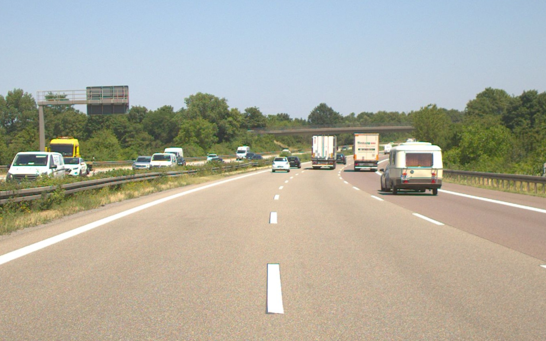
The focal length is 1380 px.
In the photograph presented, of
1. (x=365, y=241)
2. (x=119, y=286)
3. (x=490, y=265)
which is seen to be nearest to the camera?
(x=119, y=286)

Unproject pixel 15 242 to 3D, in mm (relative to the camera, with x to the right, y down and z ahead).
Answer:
(-4487, 1246, 23994)

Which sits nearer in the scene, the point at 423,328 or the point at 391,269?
the point at 423,328

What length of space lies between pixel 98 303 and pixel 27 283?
2468 millimetres

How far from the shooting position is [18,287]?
51.6ft

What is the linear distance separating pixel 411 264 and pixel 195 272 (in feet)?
11.2

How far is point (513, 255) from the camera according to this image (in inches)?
839

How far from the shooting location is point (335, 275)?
1766cm

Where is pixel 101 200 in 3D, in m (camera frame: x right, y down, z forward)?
(-5.04, 0.87, 40.54)

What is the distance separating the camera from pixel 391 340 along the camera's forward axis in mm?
11319

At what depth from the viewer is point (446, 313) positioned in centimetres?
1352

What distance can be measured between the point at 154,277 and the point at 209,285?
128 cm

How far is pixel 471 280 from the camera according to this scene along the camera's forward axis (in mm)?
17098

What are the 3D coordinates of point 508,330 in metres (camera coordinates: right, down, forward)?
(2.08, 1.41, 12.20)

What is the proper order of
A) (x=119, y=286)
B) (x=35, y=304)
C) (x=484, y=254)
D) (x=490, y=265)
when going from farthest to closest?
1. (x=484, y=254)
2. (x=490, y=265)
3. (x=119, y=286)
4. (x=35, y=304)

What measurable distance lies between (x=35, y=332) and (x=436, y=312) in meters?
4.07

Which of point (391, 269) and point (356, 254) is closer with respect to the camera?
point (391, 269)

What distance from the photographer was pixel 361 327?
1224 cm

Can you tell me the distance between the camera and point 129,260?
19.7 metres

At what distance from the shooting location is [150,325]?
1232 centimetres

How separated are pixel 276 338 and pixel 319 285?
470 cm

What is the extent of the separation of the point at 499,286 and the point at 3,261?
724cm

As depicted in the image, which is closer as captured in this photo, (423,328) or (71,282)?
(423,328)
